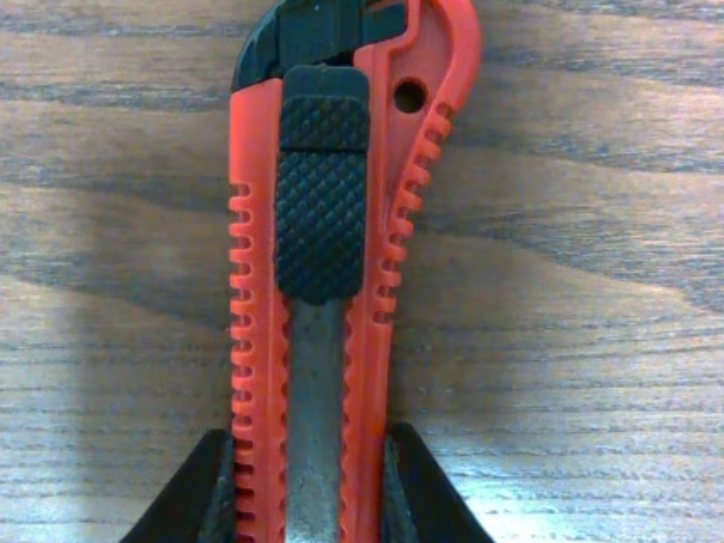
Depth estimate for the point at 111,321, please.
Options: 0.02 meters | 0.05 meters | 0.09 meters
0.09 meters
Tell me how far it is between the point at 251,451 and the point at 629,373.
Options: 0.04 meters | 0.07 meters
0.07 meters
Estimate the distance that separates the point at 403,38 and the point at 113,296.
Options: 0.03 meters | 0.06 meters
0.06 meters
